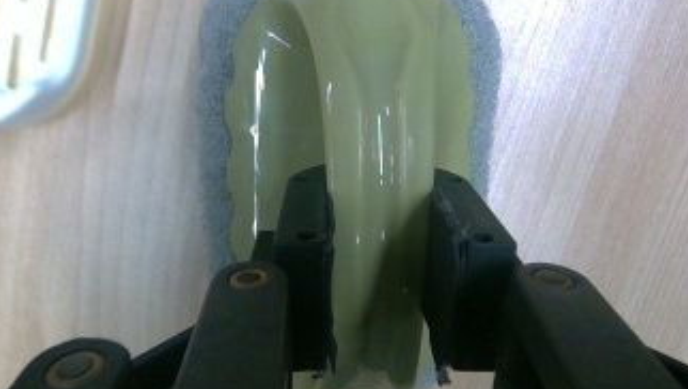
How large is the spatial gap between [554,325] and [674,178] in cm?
12.9

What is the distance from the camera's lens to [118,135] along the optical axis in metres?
0.160

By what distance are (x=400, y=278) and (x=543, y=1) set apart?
108 mm

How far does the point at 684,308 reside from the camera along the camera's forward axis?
16.7 cm

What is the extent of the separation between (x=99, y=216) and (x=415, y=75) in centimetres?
13.0

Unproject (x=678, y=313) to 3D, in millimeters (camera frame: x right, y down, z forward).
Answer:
(119, 42, 168)

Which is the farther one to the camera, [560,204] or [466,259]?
[560,204]

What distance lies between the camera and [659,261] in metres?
0.164

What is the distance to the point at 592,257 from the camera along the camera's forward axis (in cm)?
16.5

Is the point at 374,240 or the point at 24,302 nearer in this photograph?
the point at 374,240

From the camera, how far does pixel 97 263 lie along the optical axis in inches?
6.68

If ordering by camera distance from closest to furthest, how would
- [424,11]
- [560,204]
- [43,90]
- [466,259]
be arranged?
[466,259]
[424,11]
[43,90]
[560,204]

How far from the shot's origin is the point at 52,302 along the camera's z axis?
0.173 m

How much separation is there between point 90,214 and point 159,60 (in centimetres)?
6.1

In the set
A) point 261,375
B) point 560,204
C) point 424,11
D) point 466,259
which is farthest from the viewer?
point 560,204

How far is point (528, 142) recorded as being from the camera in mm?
157

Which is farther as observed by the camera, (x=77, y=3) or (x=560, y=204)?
(x=560, y=204)

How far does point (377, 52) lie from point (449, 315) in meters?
0.052

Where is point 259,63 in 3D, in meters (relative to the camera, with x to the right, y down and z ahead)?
(-0.020, -0.031, 0.108)

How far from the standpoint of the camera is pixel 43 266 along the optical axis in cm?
17.0

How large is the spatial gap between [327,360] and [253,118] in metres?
0.061

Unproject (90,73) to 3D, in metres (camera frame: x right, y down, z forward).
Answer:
(-0.084, -0.040, 0.151)

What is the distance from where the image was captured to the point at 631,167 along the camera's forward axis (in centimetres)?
15.8
